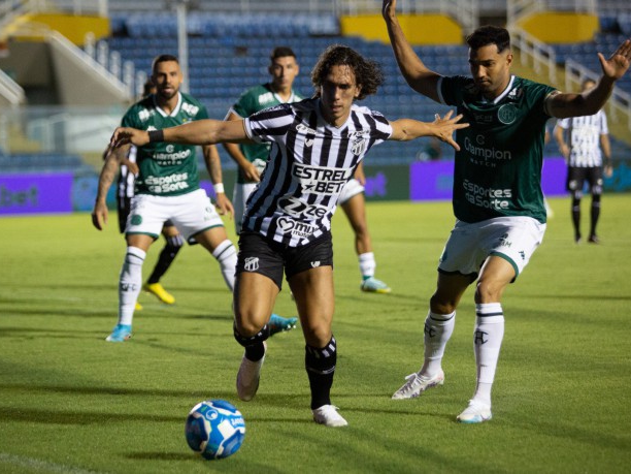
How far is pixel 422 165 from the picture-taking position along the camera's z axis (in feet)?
189

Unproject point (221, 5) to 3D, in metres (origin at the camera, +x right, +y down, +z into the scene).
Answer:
(-3.37, -8.26, 77.53)

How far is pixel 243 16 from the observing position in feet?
248

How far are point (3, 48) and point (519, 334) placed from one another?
48198mm

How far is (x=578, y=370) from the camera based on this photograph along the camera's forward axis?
13.9 m

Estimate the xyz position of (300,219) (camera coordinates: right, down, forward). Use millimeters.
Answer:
(-82, -96, 11871)

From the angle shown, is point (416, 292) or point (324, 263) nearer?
point (324, 263)

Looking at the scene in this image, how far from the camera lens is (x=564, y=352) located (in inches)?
601

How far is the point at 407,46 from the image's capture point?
13.3 metres

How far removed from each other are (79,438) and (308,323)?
1.50 meters

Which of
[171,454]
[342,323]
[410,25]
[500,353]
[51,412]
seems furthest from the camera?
[410,25]

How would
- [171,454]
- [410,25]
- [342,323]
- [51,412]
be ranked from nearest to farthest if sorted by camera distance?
[171,454], [51,412], [342,323], [410,25]

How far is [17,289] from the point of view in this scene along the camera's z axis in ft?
80.6

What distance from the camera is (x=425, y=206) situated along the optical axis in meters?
52.8

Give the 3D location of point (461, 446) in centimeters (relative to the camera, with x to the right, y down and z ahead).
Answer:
(69, 99, 1026)

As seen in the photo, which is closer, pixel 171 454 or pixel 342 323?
pixel 171 454

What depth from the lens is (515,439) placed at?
10541mm

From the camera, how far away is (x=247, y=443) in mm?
10602

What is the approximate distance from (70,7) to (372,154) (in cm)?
1206

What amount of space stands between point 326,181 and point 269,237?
47 centimetres

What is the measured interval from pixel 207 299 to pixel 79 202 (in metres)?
30.3

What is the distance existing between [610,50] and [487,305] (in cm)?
6426
